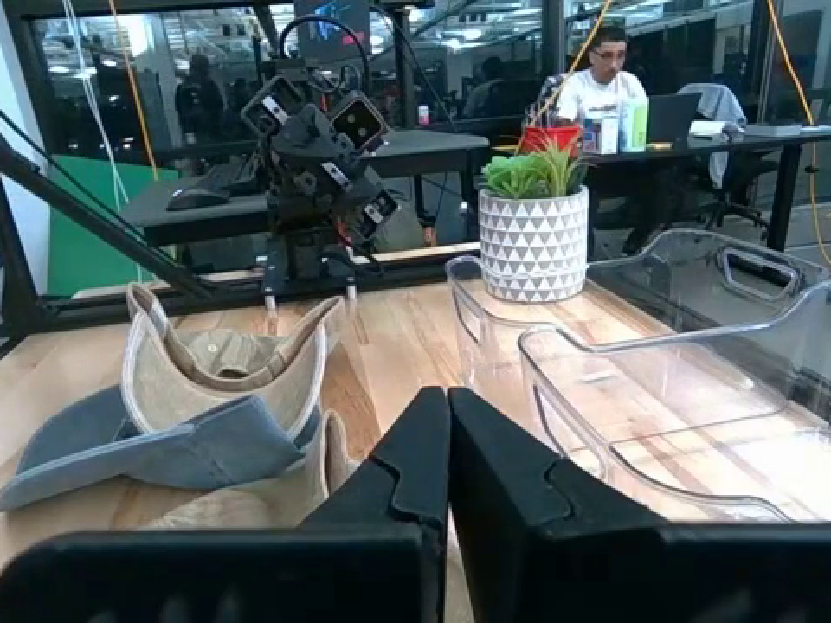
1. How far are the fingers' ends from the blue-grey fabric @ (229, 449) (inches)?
roughly 10.9 in
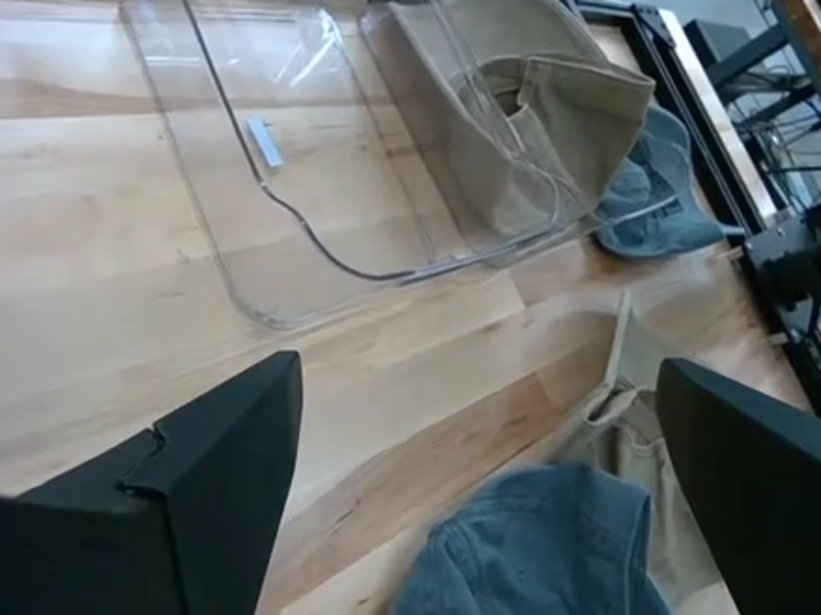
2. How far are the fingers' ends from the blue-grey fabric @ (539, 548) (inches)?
roughly 11.9 in
